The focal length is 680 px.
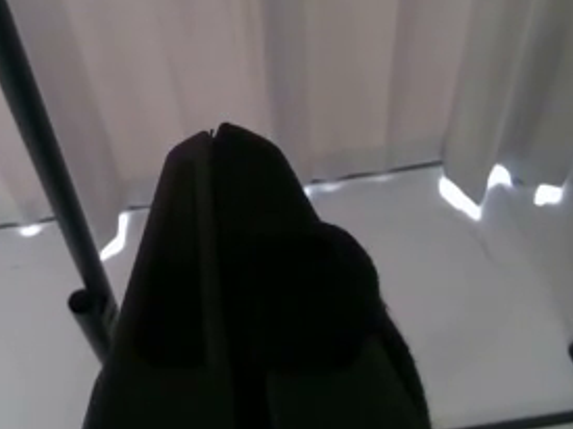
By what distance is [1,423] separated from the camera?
4.068 feet

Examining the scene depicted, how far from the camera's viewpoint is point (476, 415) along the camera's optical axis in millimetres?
1273

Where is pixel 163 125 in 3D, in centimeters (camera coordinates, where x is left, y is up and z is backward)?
(25.0, 18.0, -134.4)

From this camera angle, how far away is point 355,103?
1.383m

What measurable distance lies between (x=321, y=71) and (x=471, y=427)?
0.679 m

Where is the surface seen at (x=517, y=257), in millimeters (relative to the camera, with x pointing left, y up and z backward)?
(-452, -82, -1468)

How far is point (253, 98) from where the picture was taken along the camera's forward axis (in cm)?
127.9

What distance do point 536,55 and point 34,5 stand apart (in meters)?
0.894

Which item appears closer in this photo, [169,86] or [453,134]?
[169,86]

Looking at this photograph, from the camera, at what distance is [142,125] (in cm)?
133.5

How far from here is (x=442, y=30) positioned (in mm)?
1263

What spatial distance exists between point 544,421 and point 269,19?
0.822 meters

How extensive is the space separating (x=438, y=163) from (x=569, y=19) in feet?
1.397

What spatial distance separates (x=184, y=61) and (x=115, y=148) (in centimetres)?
27.7

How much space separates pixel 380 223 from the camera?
151.4 cm

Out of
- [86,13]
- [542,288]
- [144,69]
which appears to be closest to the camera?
[86,13]

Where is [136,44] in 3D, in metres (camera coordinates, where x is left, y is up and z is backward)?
(0.265, 0.301, -1.156)

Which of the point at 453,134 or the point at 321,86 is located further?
the point at 453,134

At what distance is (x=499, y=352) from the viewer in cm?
134.6

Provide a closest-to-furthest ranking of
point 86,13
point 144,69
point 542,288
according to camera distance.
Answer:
1. point 86,13
2. point 144,69
3. point 542,288

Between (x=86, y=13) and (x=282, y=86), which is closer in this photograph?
(x=86, y=13)

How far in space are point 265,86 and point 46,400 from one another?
0.732m

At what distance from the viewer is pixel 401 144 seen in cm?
150.9
